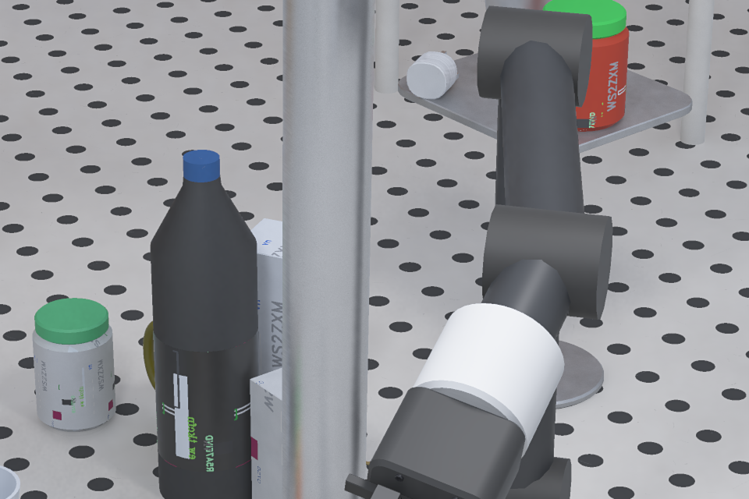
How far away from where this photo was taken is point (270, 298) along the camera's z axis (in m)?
2.098

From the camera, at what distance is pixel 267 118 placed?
9.434 feet

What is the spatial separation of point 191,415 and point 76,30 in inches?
46.20

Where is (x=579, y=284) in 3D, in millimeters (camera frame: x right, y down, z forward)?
(122, 21, 1465)

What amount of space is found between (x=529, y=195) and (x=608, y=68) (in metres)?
0.585

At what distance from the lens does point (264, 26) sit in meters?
3.147

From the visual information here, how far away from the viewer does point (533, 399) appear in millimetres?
1407

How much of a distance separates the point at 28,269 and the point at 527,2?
2.125 ft

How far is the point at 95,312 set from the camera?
2.202 m

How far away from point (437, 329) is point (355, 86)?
0.746m

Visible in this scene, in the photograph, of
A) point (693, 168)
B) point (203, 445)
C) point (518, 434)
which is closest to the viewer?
point (518, 434)

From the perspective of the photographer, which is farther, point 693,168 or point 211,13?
point 211,13

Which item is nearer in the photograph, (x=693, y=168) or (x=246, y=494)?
(x=246, y=494)

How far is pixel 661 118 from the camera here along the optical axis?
2140mm

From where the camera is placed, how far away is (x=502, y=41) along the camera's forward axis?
5.472ft

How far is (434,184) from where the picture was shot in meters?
2.710

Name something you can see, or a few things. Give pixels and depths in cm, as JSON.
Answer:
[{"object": "jar", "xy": [73, 365], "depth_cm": 218.2}, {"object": "charger", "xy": [431, 75], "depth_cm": 215.9}]

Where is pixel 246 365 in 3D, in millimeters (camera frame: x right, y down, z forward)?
(-107, 97, 2055)
